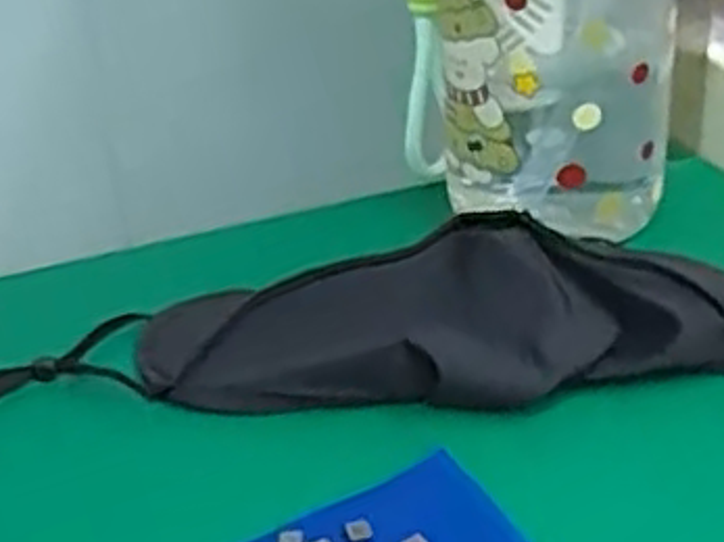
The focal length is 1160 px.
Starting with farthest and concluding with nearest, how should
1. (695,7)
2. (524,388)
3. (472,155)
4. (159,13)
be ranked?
1. (159,13)
2. (695,7)
3. (472,155)
4. (524,388)

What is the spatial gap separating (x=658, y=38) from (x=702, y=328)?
0.114m

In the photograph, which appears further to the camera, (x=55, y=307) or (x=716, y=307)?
(x=55, y=307)

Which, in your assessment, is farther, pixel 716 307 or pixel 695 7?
pixel 695 7

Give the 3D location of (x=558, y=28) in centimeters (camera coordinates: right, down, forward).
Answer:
(6.9, -8.5, 41.5)

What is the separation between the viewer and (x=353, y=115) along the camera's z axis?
90.6cm

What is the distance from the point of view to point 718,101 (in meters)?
0.471

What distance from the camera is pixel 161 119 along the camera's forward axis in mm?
881

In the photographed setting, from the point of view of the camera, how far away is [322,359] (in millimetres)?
350

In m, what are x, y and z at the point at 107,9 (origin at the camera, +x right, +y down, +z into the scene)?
(-0.176, -0.181, 0.817)

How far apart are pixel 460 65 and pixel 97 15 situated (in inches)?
18.79

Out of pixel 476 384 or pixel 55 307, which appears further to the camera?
pixel 55 307

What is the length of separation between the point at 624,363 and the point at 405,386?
0.218 ft

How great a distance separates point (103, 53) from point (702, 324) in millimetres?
595

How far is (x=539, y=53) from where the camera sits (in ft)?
1.373

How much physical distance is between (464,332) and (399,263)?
0.033 metres

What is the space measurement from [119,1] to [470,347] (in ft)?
1.810

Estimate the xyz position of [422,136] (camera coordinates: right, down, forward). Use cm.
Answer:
(2.4, -5.3, 46.7)

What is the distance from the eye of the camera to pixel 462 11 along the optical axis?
1.282 feet

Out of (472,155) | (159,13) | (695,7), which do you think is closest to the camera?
(472,155)

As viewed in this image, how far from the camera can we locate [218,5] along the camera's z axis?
0.844 metres

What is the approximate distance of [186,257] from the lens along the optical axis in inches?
17.98

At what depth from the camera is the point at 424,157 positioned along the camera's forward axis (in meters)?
0.473
